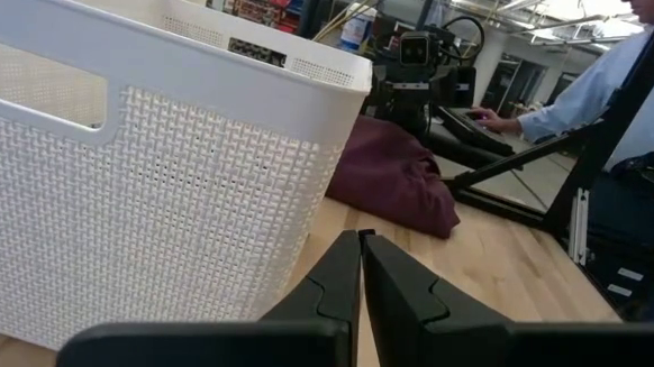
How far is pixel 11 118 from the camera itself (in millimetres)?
164

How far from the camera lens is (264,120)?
14.9 centimetres

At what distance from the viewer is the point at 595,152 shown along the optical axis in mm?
647

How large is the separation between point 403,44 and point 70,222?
491mm

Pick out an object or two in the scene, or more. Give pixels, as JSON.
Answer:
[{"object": "table", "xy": [528, 274]}]

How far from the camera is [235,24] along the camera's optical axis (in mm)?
477

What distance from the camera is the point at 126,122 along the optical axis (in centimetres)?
15.7

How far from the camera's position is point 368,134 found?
0.539 metres

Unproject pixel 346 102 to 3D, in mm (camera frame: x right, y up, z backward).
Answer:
(8, 33, -150)

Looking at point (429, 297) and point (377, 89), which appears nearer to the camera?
point (429, 297)

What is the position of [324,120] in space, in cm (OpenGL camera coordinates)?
(-0.1, 2.6, -15.0)

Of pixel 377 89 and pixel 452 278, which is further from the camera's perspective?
pixel 377 89

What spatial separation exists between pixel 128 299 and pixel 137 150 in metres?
0.085

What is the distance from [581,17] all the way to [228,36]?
4675 mm

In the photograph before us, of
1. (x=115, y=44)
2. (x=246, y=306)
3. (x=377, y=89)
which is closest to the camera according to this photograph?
(x=115, y=44)

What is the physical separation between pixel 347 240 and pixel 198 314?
0.142 metres

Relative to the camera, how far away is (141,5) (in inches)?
17.13

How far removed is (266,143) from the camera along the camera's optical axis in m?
0.153
